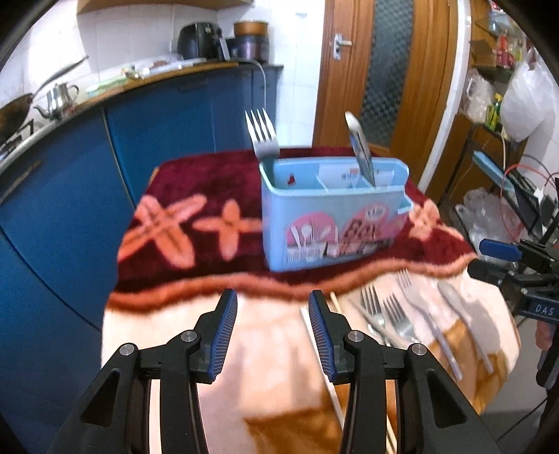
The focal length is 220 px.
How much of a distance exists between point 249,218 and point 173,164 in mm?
249

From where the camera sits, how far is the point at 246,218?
0.303 metres

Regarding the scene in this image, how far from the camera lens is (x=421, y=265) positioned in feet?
0.833

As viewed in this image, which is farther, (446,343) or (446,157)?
(446,157)

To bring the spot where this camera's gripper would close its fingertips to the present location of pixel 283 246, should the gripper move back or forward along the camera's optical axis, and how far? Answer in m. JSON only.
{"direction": "forward", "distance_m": 0.090}

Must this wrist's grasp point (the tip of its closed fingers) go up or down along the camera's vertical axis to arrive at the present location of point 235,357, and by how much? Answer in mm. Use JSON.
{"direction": "down", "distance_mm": 74}

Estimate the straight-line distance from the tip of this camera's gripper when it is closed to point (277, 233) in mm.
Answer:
88

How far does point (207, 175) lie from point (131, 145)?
33.8cm

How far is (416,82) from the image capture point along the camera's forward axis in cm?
84.2

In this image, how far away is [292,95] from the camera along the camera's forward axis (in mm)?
1263

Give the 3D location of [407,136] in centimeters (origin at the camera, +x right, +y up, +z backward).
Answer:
(88.9, 68.8, -112.3)

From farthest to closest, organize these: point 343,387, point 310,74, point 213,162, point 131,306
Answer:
1. point 310,74
2. point 213,162
3. point 131,306
4. point 343,387

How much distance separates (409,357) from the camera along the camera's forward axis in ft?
0.199

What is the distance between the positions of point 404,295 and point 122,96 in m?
0.732

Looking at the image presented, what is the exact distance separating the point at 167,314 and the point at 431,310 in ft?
1.011

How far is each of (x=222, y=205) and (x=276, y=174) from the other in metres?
0.130

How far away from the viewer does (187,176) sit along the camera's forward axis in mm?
376

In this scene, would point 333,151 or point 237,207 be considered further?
point 333,151

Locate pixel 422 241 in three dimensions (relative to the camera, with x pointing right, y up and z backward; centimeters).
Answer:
(23.1, -0.4, -28.1)

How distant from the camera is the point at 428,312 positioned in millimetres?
200

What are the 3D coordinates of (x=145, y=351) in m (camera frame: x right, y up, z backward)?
(-0.053, -0.046, -0.068)

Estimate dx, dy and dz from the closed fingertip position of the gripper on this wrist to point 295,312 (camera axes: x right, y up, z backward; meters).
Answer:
(0.021, -0.039, -0.078)

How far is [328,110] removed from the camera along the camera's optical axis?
1.170 meters

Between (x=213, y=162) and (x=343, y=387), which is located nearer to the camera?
(x=343, y=387)

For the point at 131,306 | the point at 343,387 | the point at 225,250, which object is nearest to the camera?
the point at 343,387

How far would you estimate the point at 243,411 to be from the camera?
14.1 centimetres

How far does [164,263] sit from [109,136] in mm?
454
